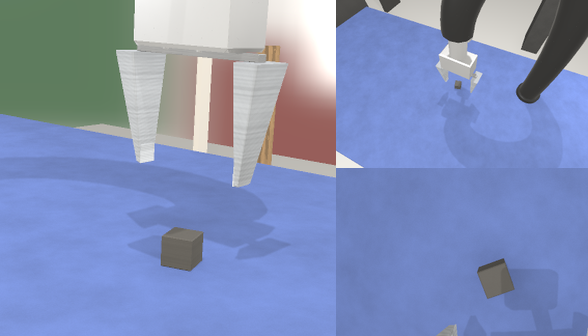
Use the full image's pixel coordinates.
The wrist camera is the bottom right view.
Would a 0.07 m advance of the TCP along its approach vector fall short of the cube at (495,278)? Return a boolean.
false

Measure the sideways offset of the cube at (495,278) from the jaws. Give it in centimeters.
left 2.1 cm

